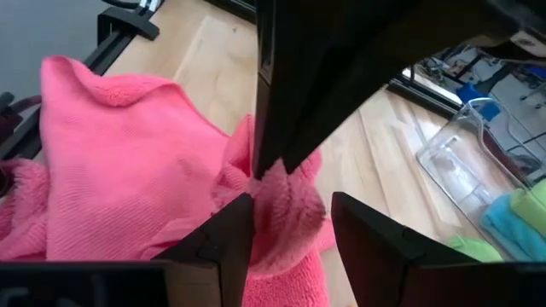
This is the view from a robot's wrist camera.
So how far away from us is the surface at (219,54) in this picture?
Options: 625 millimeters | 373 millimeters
373 millimeters

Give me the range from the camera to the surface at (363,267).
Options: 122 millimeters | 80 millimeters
80 millimeters

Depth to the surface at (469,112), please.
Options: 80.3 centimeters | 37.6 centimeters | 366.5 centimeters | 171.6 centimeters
37.6 centimeters

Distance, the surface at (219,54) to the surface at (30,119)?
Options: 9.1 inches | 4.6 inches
9.1 inches

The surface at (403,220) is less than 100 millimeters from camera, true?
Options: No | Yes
No

